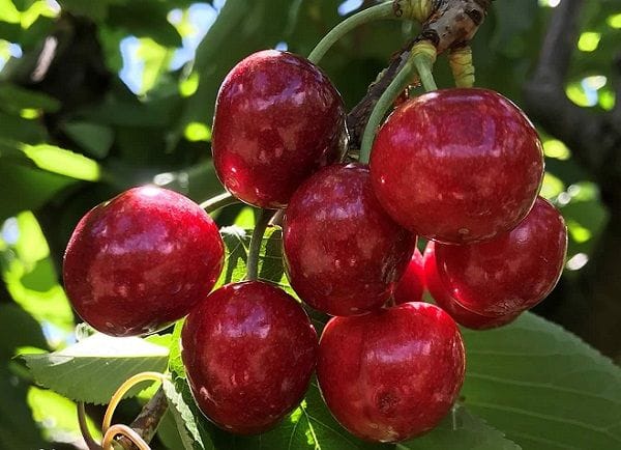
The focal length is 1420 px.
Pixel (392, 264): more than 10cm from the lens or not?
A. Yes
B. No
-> A.
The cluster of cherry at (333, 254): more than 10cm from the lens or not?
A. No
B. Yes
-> B.
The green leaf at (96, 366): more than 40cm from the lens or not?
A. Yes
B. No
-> B.
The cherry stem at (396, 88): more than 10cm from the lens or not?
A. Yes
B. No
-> A.
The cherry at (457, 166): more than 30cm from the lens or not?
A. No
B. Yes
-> A.
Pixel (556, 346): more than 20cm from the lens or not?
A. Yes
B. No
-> A.
